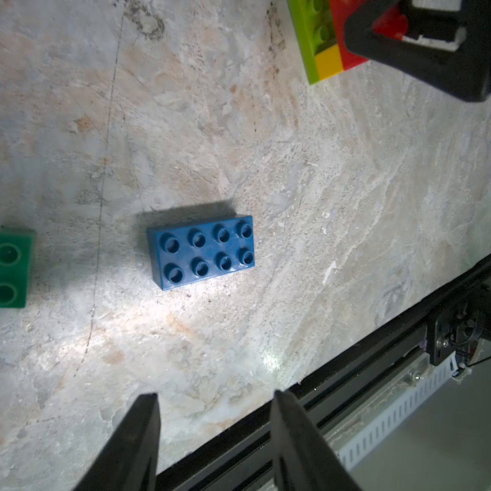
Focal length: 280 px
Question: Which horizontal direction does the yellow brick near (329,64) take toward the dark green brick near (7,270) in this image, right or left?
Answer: Left.

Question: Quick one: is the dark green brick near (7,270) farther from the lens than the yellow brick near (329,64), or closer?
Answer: Closer.

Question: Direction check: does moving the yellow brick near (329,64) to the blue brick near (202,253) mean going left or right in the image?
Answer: Left.

